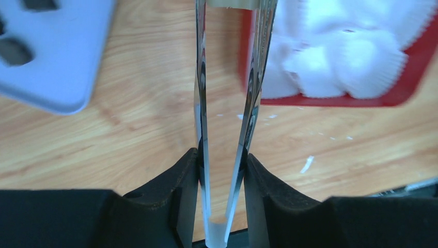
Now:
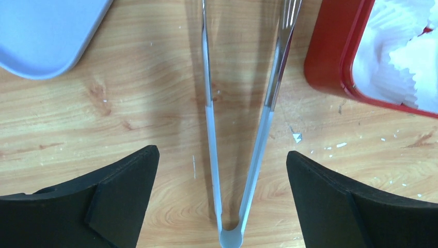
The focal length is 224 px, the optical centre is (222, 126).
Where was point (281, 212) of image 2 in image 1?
hidden
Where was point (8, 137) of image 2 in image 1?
[61, 147]
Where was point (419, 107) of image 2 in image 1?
[307, 94]
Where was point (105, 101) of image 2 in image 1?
[113, 116]
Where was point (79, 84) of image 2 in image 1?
[94, 109]
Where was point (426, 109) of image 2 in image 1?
[311, 95]
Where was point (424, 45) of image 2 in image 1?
[305, 56]
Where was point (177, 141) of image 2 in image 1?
[165, 132]
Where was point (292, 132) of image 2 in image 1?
[236, 113]
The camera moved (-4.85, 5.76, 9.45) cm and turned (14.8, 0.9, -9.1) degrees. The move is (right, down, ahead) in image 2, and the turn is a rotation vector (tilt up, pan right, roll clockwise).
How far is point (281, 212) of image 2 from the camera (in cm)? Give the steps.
Match in image 1: hidden, so can't triangulate
Depth ~ 21.4 cm
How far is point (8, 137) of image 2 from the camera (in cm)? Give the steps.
Match in image 1: (61, 147)
Lens distortion: small
Without the rotation = (61, 147) rotated by (-14.8, -0.9, 9.1) degrees = (42, 180)
Parallax in y = 180 - 137 = 43 px
Pixels from centre = 180 - 126 = 54 px
Depth = (focal length * move down - pixels from centre * move ahead) / parallax = (224 * 5.76 - 54 * 9.45) / 43 = (1290.24 - 510.3) / 43 = 779.94 / 43 = 18.1 cm
